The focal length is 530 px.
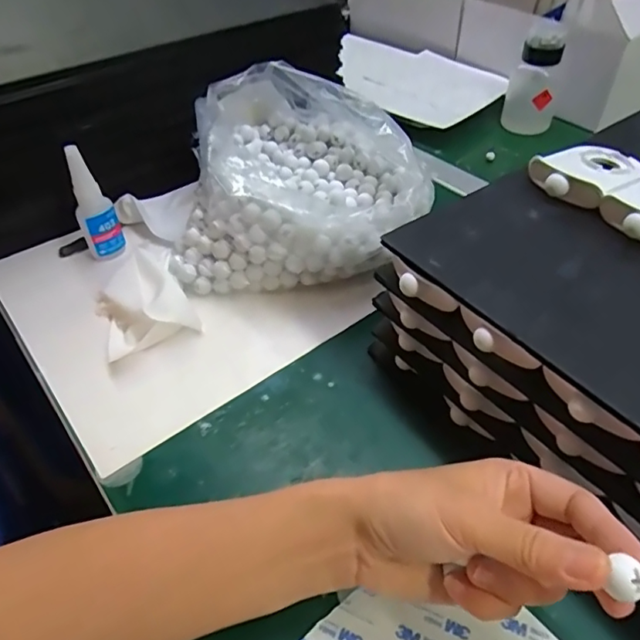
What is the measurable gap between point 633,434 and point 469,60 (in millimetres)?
762

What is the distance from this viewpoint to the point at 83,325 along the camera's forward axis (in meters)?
0.444

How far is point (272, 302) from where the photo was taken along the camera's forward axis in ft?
1.546

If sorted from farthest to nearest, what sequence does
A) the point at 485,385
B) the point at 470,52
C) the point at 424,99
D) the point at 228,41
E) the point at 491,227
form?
the point at 470,52
the point at 424,99
the point at 228,41
the point at 491,227
the point at 485,385

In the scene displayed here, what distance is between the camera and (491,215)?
362mm

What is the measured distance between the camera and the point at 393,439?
371 mm

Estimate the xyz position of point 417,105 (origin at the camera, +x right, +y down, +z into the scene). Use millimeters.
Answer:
(131, -290, 714)

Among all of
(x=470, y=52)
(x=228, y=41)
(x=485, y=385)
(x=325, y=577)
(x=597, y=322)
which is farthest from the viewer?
(x=470, y=52)

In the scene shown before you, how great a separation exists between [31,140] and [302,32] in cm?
31.3

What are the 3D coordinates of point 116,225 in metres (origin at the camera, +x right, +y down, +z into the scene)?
(-0.194, -0.091, 0.506)

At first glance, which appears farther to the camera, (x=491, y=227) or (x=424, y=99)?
(x=424, y=99)

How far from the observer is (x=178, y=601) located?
261 mm

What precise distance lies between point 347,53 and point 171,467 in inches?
27.15

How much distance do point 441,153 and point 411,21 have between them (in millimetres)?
490

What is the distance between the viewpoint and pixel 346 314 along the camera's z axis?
457 mm

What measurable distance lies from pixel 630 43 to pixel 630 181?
0.361 m

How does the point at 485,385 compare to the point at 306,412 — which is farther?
the point at 306,412

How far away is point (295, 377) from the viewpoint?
410 millimetres

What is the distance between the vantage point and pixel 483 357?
307 millimetres

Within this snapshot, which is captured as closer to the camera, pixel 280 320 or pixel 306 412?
pixel 306 412

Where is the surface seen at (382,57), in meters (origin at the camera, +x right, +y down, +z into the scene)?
(0.096, -0.403, 0.812)

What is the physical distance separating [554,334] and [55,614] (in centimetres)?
29.0

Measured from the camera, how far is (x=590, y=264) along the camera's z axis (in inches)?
12.79
